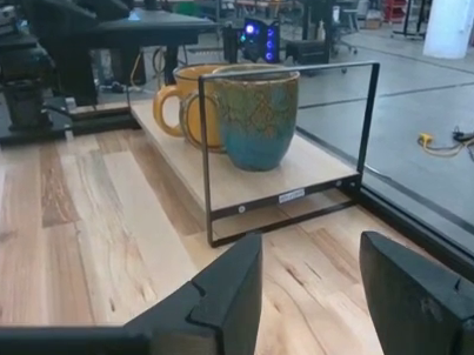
Tell me the gap between the fingertips and the speckled olive-and-teal glazed mug.
approx. 32.6 cm

If the end effector travels 76 cm straight along where it's pointed, does it stop short of the black frame bar at pixel 351,182? Return a boolean.
false

State the distance between the gripper fingertips and the shelf board at pixel 309,167.
approx. 38.5 cm

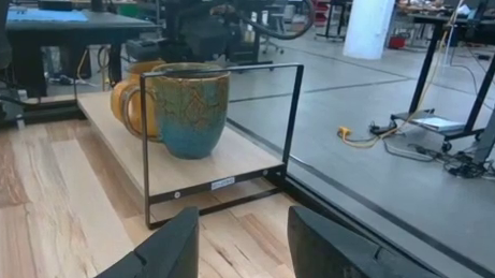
Tell me the gap between the fingertips and the black frame bar at pixel 275,172.
approx. 38.9 cm

If the end effector travels 50 cm straight along where it's pointed, does it stop short of the shelf board at pixel 236,158? Return a boolean.
false

State the distance between the gripper fingertips and the speckled olive-and-teal glazed mug.
approx. 32.6 cm

